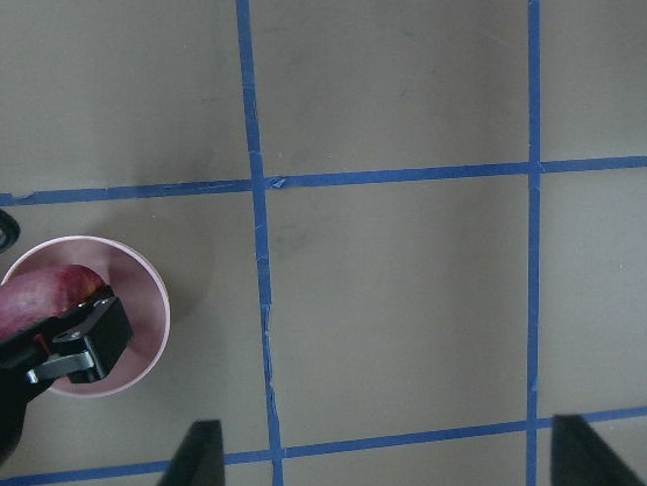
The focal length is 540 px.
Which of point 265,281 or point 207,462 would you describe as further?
point 265,281

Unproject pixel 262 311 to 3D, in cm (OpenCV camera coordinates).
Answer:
(-5.1, 5.8, 45.7)

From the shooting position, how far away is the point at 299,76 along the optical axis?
0.427 meters

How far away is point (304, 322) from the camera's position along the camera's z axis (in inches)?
18.17

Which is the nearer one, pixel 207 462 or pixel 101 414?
pixel 207 462

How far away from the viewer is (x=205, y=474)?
129 mm

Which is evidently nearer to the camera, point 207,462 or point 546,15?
point 207,462

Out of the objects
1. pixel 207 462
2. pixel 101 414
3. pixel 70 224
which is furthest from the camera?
pixel 101 414

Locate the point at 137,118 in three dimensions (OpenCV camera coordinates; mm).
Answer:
(-144, -97, 423)

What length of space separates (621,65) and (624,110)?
0.122 ft

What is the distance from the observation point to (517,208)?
1.510 feet

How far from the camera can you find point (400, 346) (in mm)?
472

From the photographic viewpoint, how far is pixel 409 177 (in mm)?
448

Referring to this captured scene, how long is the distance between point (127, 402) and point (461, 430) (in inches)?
11.59

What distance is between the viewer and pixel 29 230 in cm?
43.1

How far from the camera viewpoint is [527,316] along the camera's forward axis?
0.478 m

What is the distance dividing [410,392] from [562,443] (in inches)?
13.90

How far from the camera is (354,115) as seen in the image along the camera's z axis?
0.436 m

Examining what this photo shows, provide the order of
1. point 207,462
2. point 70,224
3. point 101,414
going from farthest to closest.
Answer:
point 101,414, point 70,224, point 207,462

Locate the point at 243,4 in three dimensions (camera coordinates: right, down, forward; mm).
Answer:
(-61, -183, 415)

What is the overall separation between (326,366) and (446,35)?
0.962ft

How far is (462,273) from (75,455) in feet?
1.194

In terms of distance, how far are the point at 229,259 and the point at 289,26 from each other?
0.191 metres
